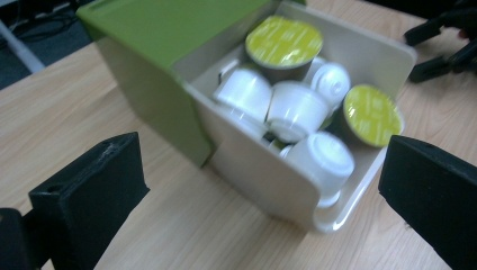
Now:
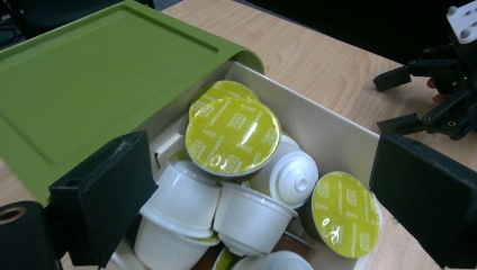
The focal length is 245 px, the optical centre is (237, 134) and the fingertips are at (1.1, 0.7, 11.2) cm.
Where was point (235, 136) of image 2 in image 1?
[287, 44]
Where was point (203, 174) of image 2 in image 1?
[260, 76]
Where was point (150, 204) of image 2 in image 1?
[222, 93]
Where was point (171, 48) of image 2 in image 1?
out of view
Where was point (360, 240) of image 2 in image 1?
[384, 134]
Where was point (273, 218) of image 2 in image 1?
[314, 106]
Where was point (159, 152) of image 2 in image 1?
[222, 72]
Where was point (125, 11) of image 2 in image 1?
out of view
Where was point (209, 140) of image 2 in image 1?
[268, 47]
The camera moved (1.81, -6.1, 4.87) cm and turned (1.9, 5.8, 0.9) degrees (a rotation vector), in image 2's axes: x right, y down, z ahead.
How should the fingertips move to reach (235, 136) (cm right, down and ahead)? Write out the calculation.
Match in image 1: (287, 44)
Lens distortion: small
With the camera's turn undone = (287, 44) rotated by (-1.9, -5.8, -0.9) degrees = (260, 54)
Parallax in y = 54 − 136 = -82 px
Pixels from centre = 54 − 134 = -80 px
Depth = (focal length × move down − pixels from centre × move ahead) ÷ parallax = (245 × (-6.1) − (-80) × 4.87) ÷ (-82) = (-1494.5 − (-389.6)) ÷ (-82) = -1104.9 ÷ (-82) = 13.5 cm
Right of the camera = (x − centre x) × depth ÷ focal length = (235 − 237) × 13.5 ÷ 245 = -0.1 cm
Down from the camera = (y − centre y) × depth ÷ focal length = (136 − 134) × 13.5 ÷ 245 = 0.1 cm
Offset = (right, down, depth) − fingertips = (-0.1, 0.1, 13.5) − (1.1, 0.7, 11.2) = (-1.2, -0.6, 2.3) cm
Is that point where the fingertips would close? no
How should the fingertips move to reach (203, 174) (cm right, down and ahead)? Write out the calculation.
Match in image 1: (260, 76)
Lens distortion: small
With the camera's turn undone = (260, 76) rotated by (-1.9, -5.8, -0.9) degrees = (234, 85)
Parallax in y = 85 − 174 = -89 px
Pixels from centre = 85 − 134 = -49 px
Depth = (focal length × move down − pixels from centre × move ahead) ÷ parallax = (245 × (-6.1) − (-49) × 4.87) ÷ (-89) = (-1494.5 − (-238.63)) ÷ (-89) = -1255.87 ÷ (-89) = 14.1 cm
Right of the camera = (x − centre x) × depth ÷ focal length = (203 − 237) × 14.1 ÷ 245 = -2.0 cm
Down from the camera = (y − centre y) × depth ÷ focal length = (174 − 134) × 14.1 ÷ 245 = 2.3 cm
Offset = (right, down, depth) − fingertips = (-2.0, 2.3, 14.1) − (1.1, 0.7, 11.2) = (-3.1, 1.6, 2.9) cm
Is that point where the fingertips would close? no
